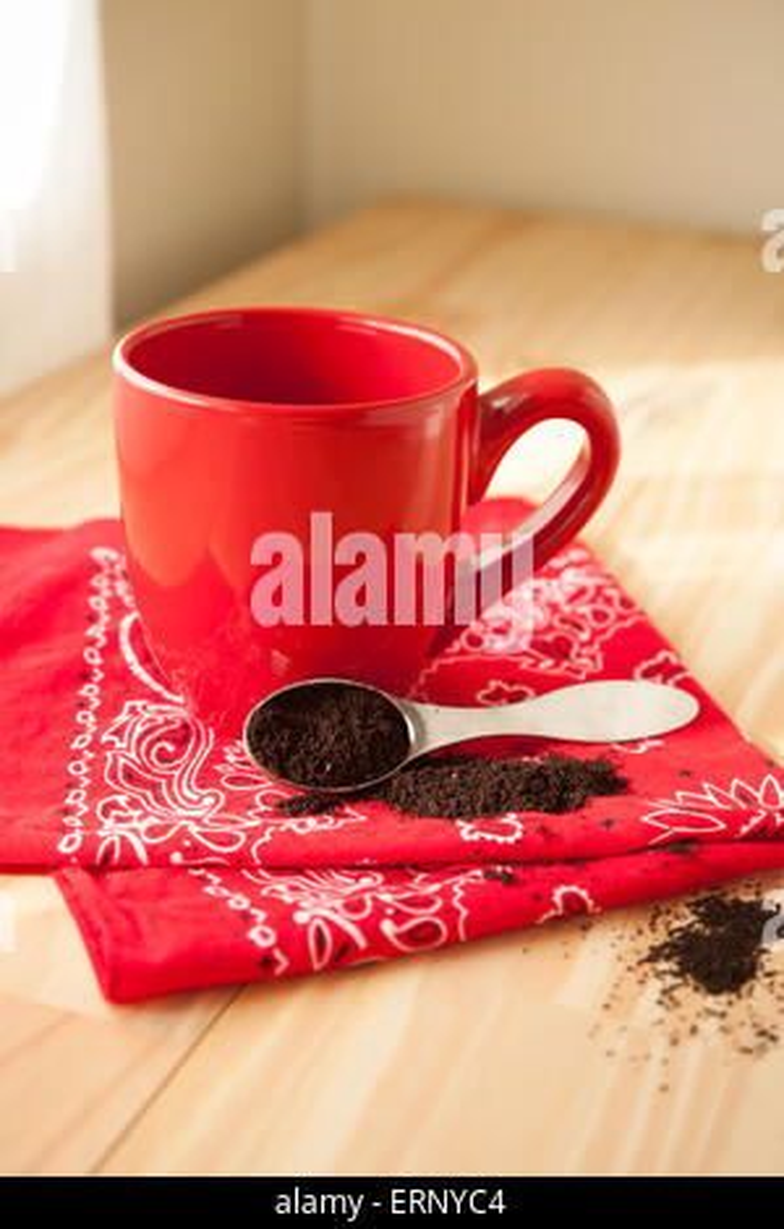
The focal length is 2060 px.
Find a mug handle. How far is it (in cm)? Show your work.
Pixel: (576, 485)
Endpoints: (437, 649), (571, 370)
Span in pixels = √((571 − 437)² + (649 − 370)²) = 310 px
Real span ≈ 7.9 cm
Distance = focal length × real span ÷ span in pixels = 2060 × 7.9 ÷ 310 = 52.5 cm
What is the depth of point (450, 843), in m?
0.468
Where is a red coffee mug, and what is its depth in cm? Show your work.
Pixel: (304, 456)
Endpoints: (131, 545), (586, 377)
Span in pixels = √((586 − 131)² + (545 − 377)²) = 485 px
Real span ≈ 11.7 cm
Distance = focal length × real span ÷ span in pixels = 2060 × 11.7 ÷ 485 = 49.7 cm
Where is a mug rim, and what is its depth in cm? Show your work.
Pixel: (283, 406)
Endpoints: (113, 359), (474, 364)
Span in pixels = √((474 − 113)² + (364 − 359)²) = 361 px
Real span ≈ 8.7 cm
Distance = focal length × real span ÷ span in pixels = 2060 × 8.7 ÷ 361 = 49.6 cm
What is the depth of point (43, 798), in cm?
48.4
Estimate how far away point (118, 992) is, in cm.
43.2
